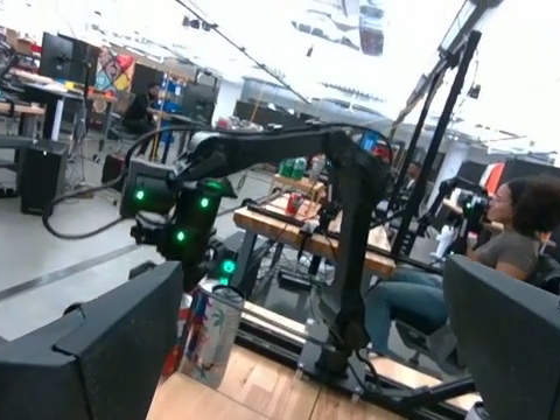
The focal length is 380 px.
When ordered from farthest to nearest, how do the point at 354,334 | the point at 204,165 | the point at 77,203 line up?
the point at 77,203
the point at 354,334
the point at 204,165

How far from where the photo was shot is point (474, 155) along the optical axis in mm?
4966

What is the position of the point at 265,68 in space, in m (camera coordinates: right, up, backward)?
(-0.203, 1.921, -5.126)

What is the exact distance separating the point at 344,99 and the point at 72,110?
3.341 meters

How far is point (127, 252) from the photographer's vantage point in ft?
9.831

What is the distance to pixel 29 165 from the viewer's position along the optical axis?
307.0 cm

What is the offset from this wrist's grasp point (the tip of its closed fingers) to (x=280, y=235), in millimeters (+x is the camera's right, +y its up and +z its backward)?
(-6, -97, -1650)

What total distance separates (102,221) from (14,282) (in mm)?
1362

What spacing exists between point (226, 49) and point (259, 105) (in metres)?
0.872

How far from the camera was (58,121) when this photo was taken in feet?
11.448

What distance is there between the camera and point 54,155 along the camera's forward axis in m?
3.095

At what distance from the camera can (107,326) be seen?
0.068 metres

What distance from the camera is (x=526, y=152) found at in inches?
189.85

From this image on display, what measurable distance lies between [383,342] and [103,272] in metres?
1.944

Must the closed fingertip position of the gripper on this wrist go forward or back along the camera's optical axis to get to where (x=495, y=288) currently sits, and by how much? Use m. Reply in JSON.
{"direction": "back", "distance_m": 0.028}

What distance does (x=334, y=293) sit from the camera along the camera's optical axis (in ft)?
2.186

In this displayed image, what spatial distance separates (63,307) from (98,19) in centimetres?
445.0

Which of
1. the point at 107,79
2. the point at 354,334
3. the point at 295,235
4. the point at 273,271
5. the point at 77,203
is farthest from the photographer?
the point at 107,79

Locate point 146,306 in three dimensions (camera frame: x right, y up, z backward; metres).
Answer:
(-0.029, -0.021, -0.081)

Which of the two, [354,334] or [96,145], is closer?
[354,334]

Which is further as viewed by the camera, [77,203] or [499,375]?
[77,203]

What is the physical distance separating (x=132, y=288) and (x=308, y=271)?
8.968 ft

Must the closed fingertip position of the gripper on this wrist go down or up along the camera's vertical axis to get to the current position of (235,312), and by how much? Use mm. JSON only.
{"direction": "down", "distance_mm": 137}

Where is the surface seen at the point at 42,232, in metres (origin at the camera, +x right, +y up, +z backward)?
(-1.864, -0.178, -2.885)

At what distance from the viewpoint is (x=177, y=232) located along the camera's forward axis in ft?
1.715

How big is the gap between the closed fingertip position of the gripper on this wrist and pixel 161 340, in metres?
0.042

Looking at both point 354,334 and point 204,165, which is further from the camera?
point 354,334
